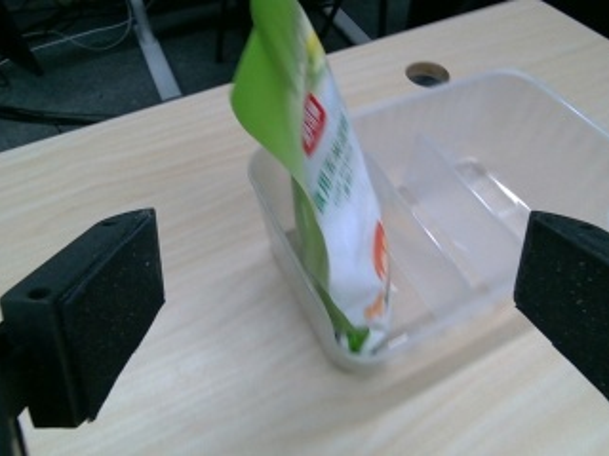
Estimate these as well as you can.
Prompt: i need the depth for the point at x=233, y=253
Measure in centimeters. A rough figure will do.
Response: Somewhere near 33 cm.

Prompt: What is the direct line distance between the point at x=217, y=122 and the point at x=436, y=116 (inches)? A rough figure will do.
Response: 9 in

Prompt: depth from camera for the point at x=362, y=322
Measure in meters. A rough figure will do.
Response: The depth is 0.24 m.

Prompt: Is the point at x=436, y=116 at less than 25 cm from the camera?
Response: no

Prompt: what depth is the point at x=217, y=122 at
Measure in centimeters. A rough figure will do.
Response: The camera is 42 cm from the point at x=217, y=122.

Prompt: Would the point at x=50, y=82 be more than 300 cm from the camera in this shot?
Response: no

